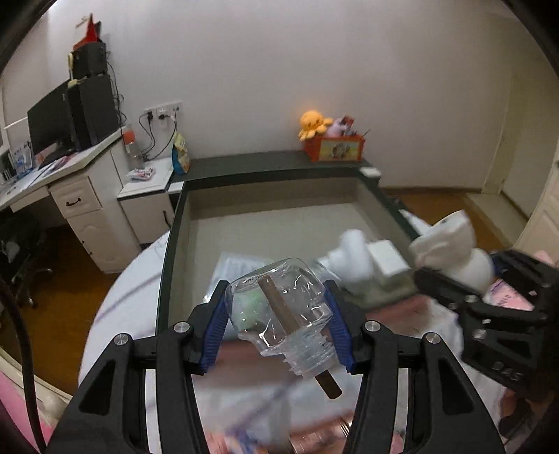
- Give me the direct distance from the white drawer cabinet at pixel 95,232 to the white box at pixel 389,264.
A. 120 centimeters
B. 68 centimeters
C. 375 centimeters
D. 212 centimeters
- A.
